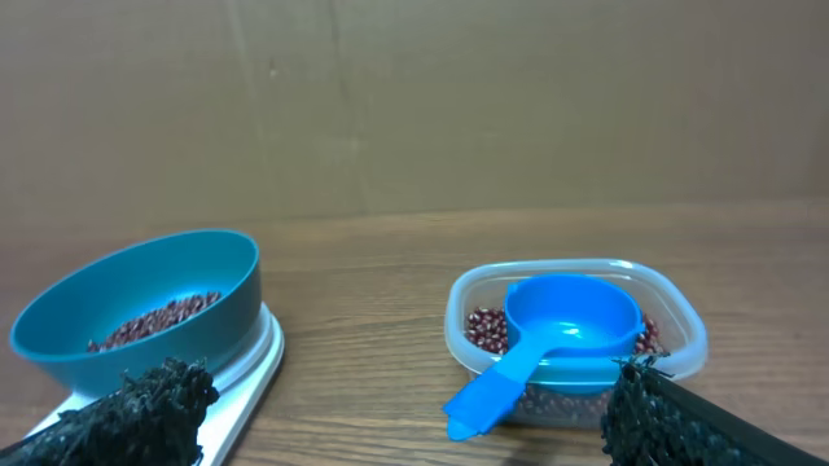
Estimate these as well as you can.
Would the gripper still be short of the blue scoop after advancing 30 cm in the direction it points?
No
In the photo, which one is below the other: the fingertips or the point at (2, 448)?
The point at (2, 448)
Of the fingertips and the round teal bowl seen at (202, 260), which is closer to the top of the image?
The round teal bowl seen at (202, 260)
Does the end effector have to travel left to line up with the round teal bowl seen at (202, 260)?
Yes
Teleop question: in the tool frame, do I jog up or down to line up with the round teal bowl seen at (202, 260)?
Down
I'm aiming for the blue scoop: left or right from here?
right
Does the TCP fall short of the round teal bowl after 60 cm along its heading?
No
